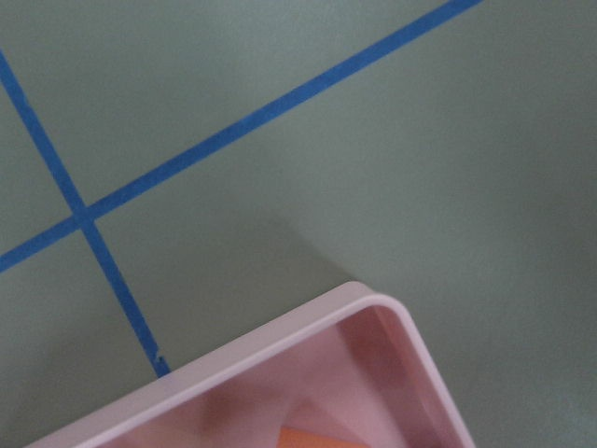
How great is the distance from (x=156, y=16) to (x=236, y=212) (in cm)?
13.9

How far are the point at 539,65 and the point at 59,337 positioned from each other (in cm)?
36.4

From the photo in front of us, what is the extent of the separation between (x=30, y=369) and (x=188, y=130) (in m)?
0.198

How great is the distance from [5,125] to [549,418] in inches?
16.21

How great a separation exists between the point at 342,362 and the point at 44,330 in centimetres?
20.5

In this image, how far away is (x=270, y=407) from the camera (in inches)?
11.22

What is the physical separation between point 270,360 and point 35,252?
0.176 m

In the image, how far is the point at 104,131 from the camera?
0.287m

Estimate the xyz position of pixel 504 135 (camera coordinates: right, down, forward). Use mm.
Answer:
(131, -55, 274)

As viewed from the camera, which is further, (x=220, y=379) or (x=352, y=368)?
(x=352, y=368)

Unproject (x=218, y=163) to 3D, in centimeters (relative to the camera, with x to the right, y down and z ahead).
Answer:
(-5.3, -3.9, 28.4)

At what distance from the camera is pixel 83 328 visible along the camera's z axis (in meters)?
0.293

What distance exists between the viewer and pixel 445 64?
274mm

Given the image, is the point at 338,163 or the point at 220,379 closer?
the point at 220,379

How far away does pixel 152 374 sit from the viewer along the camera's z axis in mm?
292

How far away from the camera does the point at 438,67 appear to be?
0.274m

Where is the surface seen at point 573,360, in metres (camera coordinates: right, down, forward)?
(0.177, 0.089, 0.277)

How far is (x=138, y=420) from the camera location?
186 mm

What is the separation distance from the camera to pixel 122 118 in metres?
0.286

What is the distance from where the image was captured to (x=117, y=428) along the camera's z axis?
0.188 metres
